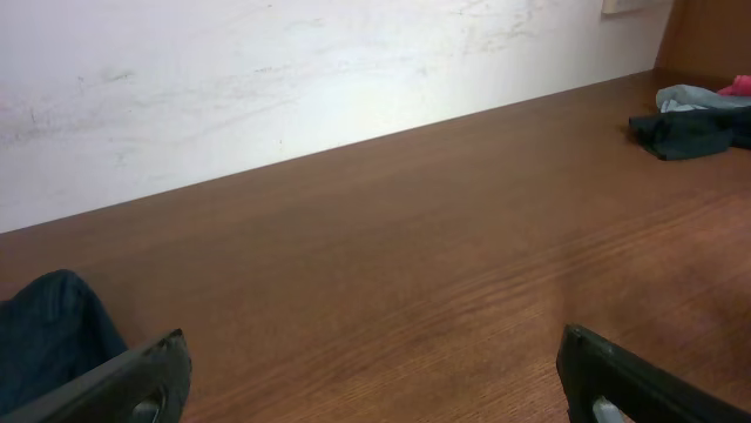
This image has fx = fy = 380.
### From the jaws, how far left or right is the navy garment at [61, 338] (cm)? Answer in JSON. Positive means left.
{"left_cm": 23.8}

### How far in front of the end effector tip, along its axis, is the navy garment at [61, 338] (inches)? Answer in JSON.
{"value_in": 5.6}

